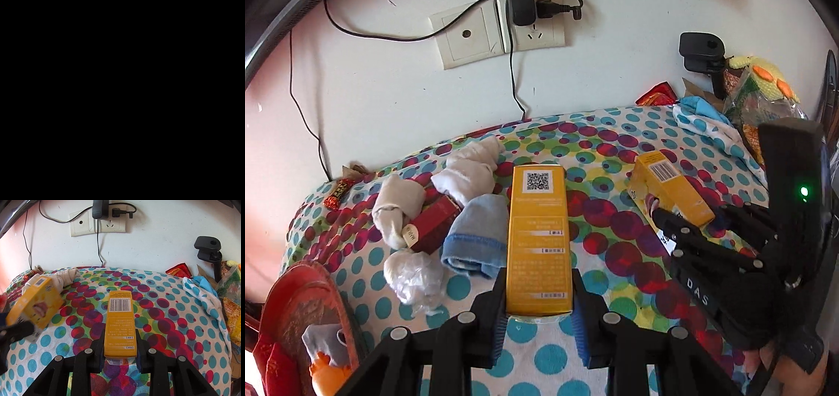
### the camera and the yellow barcode box at pixel (120, 324) more than 4.1 cm apart?
Yep

### how far is the spot at pixel (94, 255) from the yellow barcode box at pixel (120, 324) in real life
Roughly 26.4 cm

### How far off is the spot at pixel (81, 243) from the spot at pixel (128, 263)?
Roughly 16.1 cm

### Camera distance of the spot at pixel (147, 226)?
Roughly 21.1 cm

